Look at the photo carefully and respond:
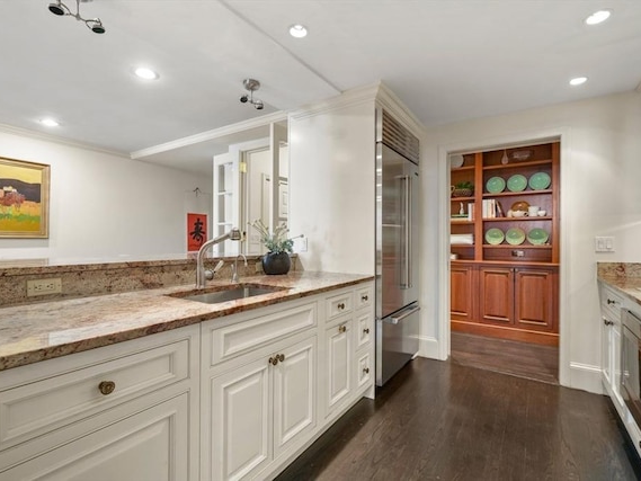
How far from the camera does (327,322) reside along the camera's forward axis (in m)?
1.90

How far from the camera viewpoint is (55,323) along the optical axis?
3.39 ft

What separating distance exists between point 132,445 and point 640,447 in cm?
222

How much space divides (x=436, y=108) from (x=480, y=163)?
1582mm

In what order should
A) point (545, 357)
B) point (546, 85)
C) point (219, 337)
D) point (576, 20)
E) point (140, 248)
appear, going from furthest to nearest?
point (140, 248) > point (545, 357) > point (546, 85) > point (576, 20) > point (219, 337)

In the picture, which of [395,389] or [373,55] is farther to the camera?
[395,389]

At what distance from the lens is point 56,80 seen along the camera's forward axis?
2.41 metres

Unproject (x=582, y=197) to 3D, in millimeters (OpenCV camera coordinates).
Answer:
(2041, -334, 2564)

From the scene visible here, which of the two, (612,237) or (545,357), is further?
(545,357)

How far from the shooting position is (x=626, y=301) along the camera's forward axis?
1.89 m

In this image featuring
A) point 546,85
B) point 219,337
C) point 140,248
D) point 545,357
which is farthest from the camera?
point 140,248

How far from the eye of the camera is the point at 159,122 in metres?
3.32

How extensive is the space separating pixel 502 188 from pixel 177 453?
4271 millimetres

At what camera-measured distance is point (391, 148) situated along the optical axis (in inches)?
102

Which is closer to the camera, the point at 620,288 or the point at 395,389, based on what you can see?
the point at 620,288

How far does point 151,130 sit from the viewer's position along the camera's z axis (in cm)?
356

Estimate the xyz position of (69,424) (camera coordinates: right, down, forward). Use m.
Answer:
(-0.65, 0.47, 0.84)

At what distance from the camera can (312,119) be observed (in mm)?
2734

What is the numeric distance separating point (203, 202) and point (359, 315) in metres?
4.12

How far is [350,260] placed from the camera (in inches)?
101

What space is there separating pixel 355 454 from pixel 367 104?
2284 millimetres

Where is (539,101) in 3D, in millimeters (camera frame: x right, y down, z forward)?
(1766, -1121, 2661)

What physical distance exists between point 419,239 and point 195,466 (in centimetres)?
269
